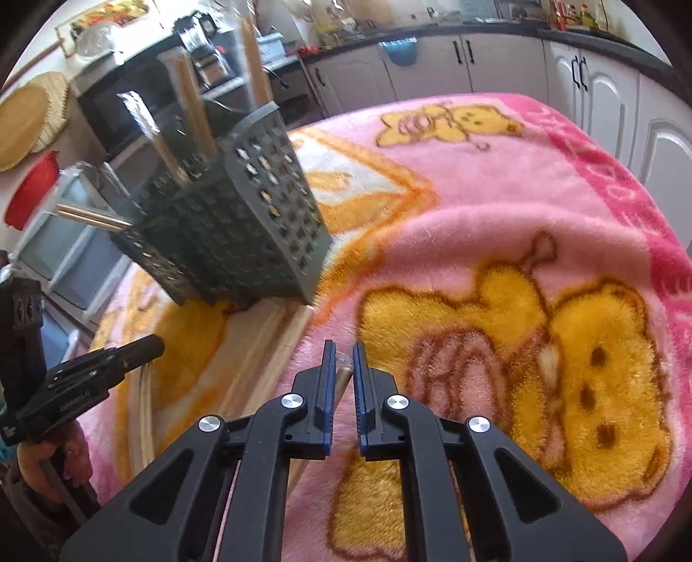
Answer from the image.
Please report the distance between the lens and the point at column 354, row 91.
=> 116.7 cm
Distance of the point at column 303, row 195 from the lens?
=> 17.7 cm
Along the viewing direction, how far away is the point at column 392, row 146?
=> 29.6 cm
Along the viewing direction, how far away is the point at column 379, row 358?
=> 14.3 cm
